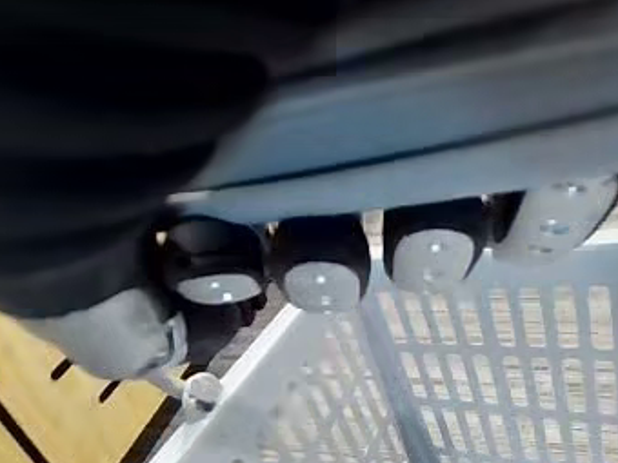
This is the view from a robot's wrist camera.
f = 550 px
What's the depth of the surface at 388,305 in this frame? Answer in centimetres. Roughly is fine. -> ~30 cm
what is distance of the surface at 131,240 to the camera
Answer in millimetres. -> ~81 mm
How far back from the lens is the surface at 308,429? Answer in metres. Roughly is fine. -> ~0.27 m
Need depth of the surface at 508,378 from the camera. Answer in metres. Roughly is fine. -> ~0.29 m
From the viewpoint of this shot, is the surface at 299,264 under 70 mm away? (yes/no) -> no
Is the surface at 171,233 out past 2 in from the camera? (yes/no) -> yes
